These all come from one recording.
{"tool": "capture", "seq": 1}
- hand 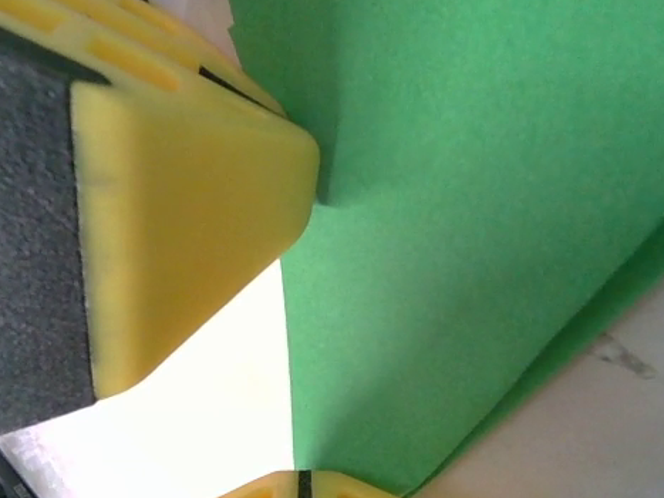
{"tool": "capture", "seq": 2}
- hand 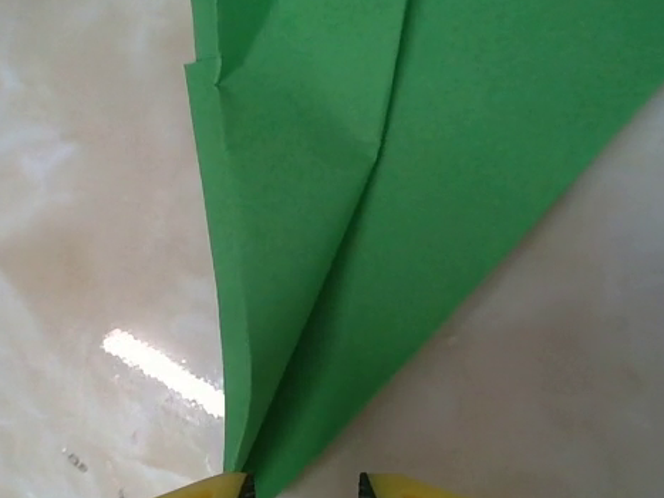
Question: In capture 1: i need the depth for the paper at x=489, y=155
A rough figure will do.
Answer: It's 0.07 m away.

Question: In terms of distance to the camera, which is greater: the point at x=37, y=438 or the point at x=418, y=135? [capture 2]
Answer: I think the point at x=37, y=438.

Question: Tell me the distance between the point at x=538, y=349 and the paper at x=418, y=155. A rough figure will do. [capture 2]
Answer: Estimated: 0.04 m.

